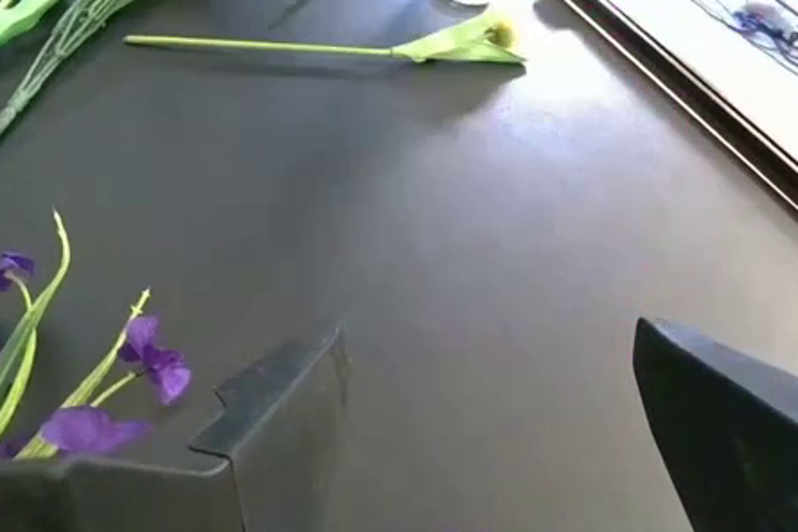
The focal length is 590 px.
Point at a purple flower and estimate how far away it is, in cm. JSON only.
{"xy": [162, 363], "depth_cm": 20.7}
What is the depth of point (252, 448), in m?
0.063
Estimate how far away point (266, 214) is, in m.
0.314
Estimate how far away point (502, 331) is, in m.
0.303
